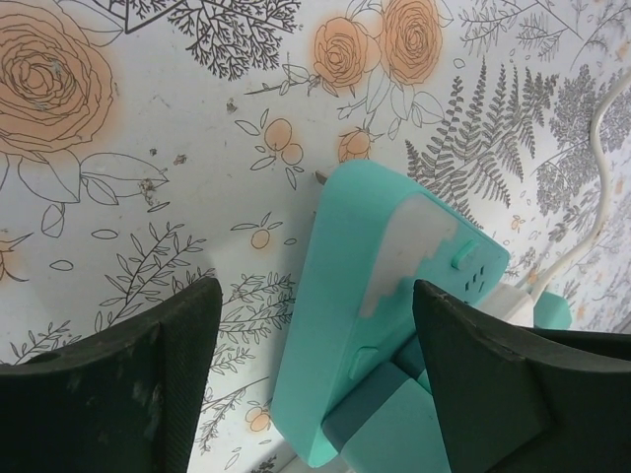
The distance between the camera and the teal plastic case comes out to 126 millimetres.
